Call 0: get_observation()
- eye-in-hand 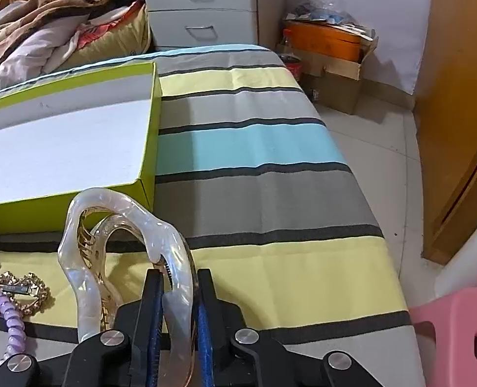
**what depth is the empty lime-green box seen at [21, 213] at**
140 mm

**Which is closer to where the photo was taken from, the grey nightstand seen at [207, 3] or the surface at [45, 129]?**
The surface at [45, 129]

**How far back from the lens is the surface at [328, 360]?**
65 mm

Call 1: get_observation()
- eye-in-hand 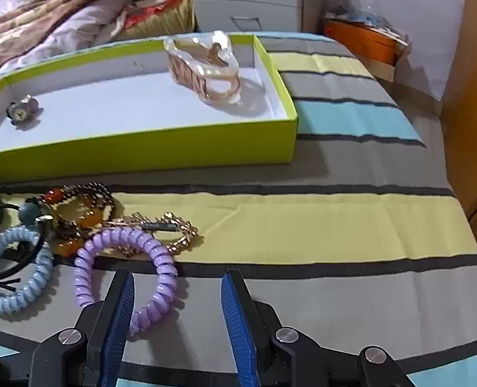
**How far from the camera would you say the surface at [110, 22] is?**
751 mm

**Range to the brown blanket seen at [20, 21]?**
838 mm

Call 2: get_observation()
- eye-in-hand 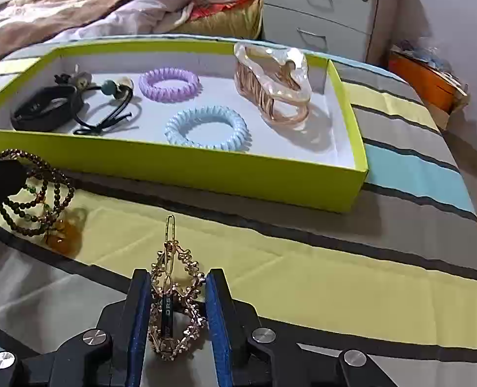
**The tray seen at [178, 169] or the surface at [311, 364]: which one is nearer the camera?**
The surface at [311, 364]

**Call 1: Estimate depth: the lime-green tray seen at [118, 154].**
166 mm

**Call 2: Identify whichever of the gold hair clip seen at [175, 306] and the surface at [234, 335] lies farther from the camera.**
The gold hair clip seen at [175, 306]

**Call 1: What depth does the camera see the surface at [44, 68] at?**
249 mm

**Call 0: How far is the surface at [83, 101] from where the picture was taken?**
243 mm

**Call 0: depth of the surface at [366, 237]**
155 mm

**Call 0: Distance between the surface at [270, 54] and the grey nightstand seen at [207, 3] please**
649 mm

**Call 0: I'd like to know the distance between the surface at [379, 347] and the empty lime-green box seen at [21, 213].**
201 mm

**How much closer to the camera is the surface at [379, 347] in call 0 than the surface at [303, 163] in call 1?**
75 mm

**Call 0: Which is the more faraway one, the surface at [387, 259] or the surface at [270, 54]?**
The surface at [270, 54]

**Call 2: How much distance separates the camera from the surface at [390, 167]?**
202 mm

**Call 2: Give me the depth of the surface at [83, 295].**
120 mm

